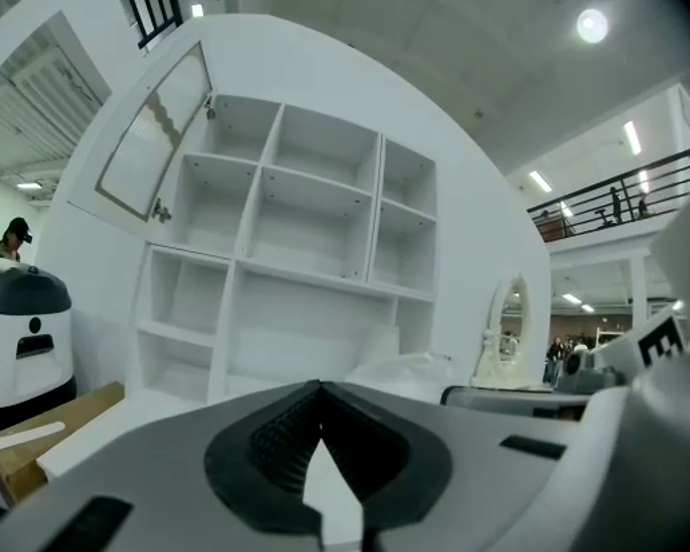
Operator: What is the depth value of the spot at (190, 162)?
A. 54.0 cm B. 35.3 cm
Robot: A.
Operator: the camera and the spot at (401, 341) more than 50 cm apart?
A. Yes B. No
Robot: A.
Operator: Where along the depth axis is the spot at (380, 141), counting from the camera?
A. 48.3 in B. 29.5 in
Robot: B.
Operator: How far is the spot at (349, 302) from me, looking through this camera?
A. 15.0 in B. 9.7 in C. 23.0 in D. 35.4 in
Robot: D.
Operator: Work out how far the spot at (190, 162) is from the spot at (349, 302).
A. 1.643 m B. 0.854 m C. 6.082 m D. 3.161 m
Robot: B.
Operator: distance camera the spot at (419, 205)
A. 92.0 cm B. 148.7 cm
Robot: A.
